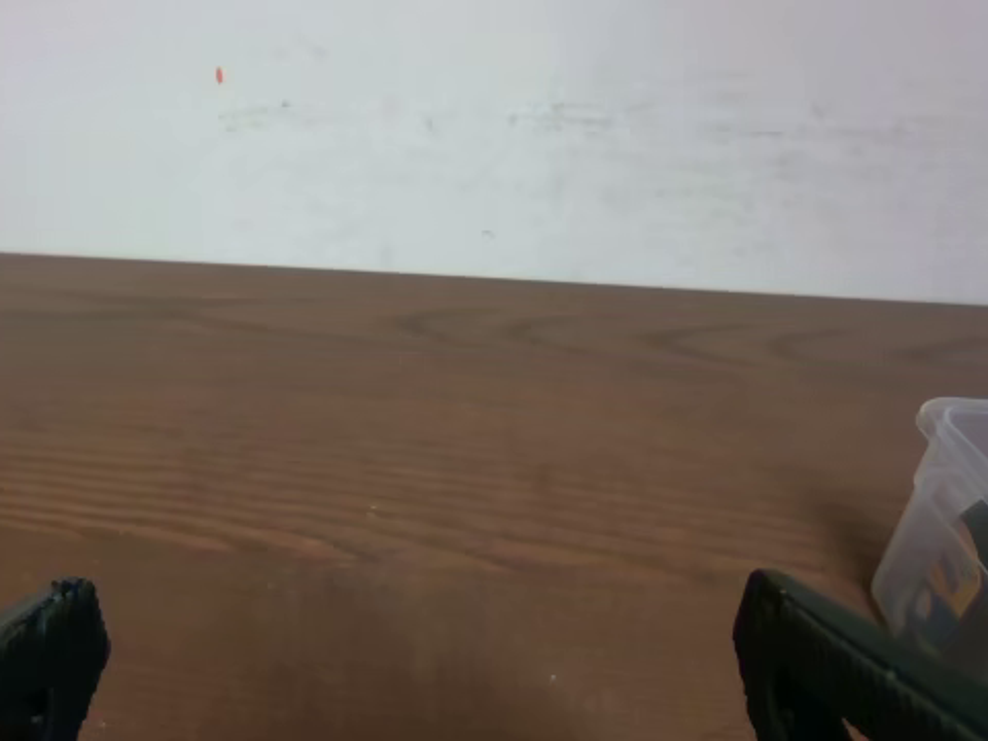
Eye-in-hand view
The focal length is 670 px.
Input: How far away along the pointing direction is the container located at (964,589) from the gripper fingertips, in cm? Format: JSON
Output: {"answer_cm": 12}
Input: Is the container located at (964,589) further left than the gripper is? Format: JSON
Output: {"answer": false}
